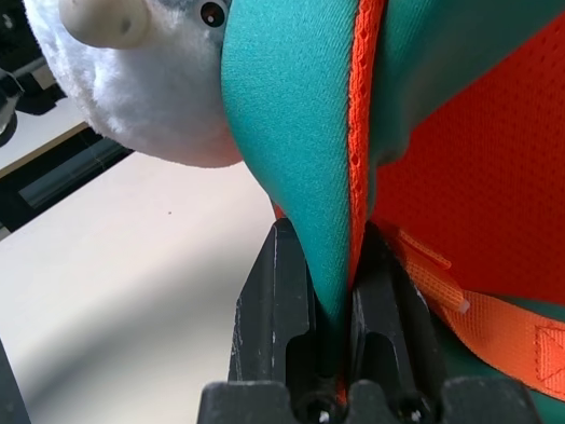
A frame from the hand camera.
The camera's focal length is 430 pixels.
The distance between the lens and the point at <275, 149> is 0.090 meters.
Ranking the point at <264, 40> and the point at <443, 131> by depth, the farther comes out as the point at <443, 131>.
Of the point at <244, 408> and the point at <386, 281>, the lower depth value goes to the point at <244, 408>.
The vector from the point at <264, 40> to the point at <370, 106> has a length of 0.026 meters.
